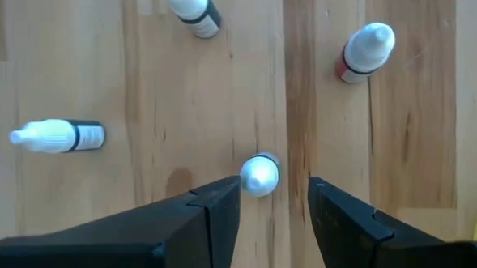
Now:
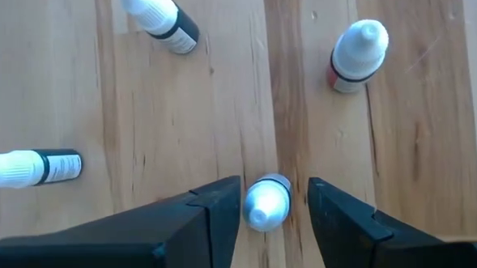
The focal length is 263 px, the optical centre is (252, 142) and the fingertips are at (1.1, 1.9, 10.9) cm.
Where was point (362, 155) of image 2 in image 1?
[361, 138]
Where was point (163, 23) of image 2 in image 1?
[195, 10]
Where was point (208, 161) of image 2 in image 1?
[224, 138]
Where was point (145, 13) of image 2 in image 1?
[182, 1]
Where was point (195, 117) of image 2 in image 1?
[214, 98]
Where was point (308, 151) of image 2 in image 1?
[314, 133]
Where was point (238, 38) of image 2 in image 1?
[257, 28]
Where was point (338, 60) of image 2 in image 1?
[350, 55]
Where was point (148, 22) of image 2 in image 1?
[183, 9]
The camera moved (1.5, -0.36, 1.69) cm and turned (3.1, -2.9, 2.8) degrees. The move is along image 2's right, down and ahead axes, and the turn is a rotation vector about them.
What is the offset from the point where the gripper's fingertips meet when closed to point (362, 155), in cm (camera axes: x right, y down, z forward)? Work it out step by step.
Match in image 1: (361, 138)
Lens distortion: small
With the camera's turn undone = (361, 138) rotated by (-3.1, 2.9, -2.8) degrees = (377, 147)
Shift in x = 377 - 362 = 15 px
Pixels from centre = 377 - 252 = 125 px
Depth = (focal length · move right - pixels from centre · move ahead) / shift = (263 · 1.5 - 125 · 1.69) / 15 = (394.5 - 211.25) / 15 = 183.25 / 15 = 12.2 cm
Right of the camera = (x - centre x) · depth / focal length = (362 - 252) · 12.2 / 263 = 5.1 cm
Down from the camera = (y - centre y) · depth / focal length = (155 - 142) · 12.2 / 263 = 0.6 cm
Offset = (right, down, depth) - fingertips = (5.1, 0.6, 12.2) - (1.1, 1.9, 10.9) = (4.0, -1.3, 1.3) cm
Would the fingertips close on that exact spot? no
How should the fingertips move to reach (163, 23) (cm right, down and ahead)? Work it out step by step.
Match in image 1: (195, 10)
Lens distortion: small
With the camera's turn undone = (195, 10) rotated by (-3.1, 2.9, -2.8) degrees = (204, 31)
Shift in x = 204 - 163 = 41 px
Pixels from centre = 204 - 252 = -48 px
Depth = (focal length · move right - pixels from centre · move ahead) / shift = (263 · 1.5 - (-48) · 1.69) / 41 = (394.5 - (-81.12)) / 41 = 475.62 / 41 = 11.6 cm
Right of the camera = (x - centre x) · depth / focal length = (163 - 252) · 11.6 / 263 = -3.9 cm
Down from the camera = (y - centre y) · depth / focal length = (23 - 142) · 11.6 / 263 = -5.2 cm
Offset = (right, down, depth) - fingertips = (-3.9, -5.2, 11.6) - (1.1, 1.9, 10.9) = (-5.0, -7.1, 0.7) cm
Would the fingertips close on that exact spot? no
